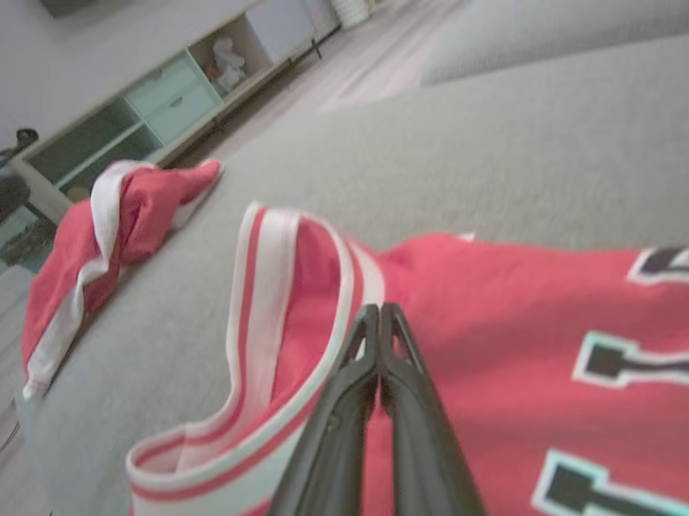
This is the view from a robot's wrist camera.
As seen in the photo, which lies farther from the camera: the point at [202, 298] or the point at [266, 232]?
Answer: The point at [202, 298] is further away.
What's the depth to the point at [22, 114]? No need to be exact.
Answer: It's about 74 inches away.
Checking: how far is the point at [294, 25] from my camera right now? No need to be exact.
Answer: Around 101 inches.
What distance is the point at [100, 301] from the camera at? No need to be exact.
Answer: That's 14 inches.
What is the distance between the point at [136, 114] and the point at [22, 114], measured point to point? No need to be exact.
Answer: I'd say 21 inches.
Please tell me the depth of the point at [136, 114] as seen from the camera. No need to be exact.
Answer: That's 76 inches.
